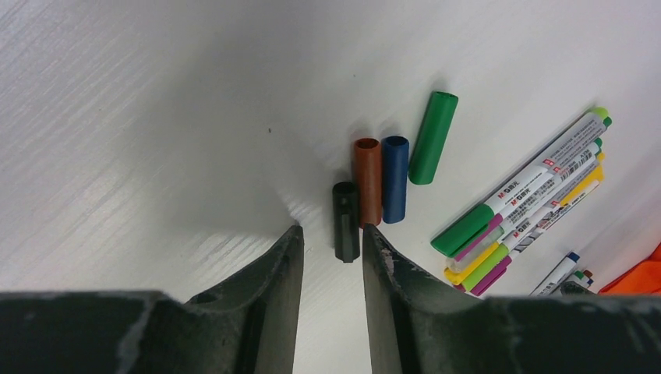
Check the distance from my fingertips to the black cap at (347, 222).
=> 0.8 cm
